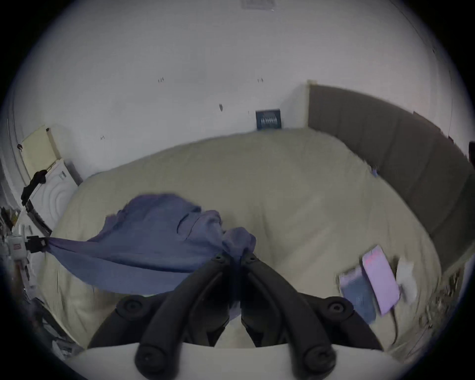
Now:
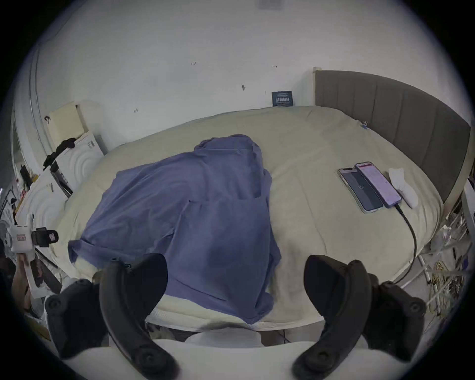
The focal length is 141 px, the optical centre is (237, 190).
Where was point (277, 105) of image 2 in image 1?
[262, 127]
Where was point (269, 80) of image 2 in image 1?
[253, 97]
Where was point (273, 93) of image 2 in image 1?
[257, 112]
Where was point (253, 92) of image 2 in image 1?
[233, 113]
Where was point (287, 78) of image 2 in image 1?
[275, 94]
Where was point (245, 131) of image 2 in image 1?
[218, 194]
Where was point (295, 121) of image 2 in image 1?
[286, 169]
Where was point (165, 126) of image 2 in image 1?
[134, 156]
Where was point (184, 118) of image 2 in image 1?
[154, 147]
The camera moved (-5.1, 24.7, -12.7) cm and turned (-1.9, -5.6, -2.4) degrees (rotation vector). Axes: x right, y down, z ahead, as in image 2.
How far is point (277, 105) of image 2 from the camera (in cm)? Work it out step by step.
In image 1: (262, 127)
Lens distortion: too large to triangulate
Depth by eye ≈ 100.1 cm
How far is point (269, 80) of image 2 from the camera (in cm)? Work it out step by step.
In image 1: (253, 97)
Lens distortion: too large to triangulate
Depth by eye ≈ 86.7 cm
